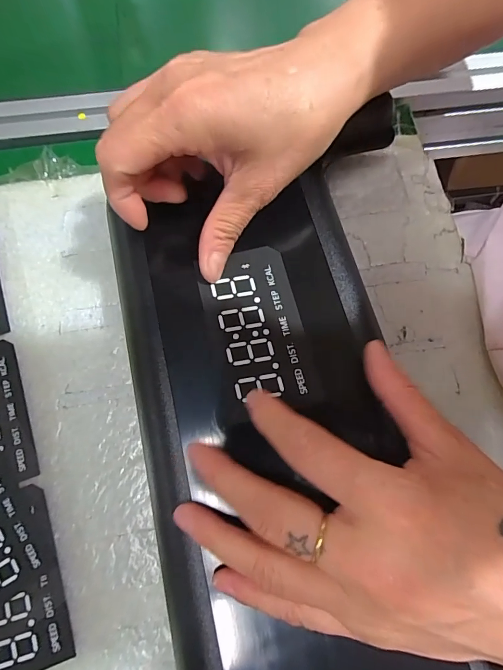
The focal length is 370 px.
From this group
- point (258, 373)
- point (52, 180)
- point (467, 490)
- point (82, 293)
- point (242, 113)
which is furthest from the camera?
point (52, 180)

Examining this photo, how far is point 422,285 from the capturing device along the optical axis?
0.25 m

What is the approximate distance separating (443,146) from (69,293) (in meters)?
0.38

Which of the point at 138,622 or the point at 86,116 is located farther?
the point at 86,116

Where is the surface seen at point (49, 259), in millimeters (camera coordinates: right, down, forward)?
(-144, -54, 265)

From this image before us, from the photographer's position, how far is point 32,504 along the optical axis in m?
0.22

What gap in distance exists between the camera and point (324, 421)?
7.13 inches

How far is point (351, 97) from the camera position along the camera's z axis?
0.597ft

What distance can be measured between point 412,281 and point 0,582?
1.004 ft

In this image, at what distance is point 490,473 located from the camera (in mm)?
146

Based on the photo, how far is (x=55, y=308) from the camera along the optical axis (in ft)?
0.83

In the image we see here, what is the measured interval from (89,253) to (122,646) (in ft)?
0.78

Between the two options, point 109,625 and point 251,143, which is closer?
point 251,143

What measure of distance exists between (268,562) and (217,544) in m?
0.02

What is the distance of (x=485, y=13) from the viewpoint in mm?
212

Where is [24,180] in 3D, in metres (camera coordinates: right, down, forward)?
(-0.175, -0.119, 0.287)

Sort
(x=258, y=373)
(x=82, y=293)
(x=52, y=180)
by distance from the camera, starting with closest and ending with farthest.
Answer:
(x=258, y=373) → (x=82, y=293) → (x=52, y=180)

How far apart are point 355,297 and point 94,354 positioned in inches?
6.67

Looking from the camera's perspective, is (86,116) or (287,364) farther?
(86,116)

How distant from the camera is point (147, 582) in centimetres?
20.5

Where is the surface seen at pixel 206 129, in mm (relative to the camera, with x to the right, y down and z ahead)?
(-19, -89, 161)

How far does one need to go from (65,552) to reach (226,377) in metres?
0.14

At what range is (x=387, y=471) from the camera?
13.4 cm
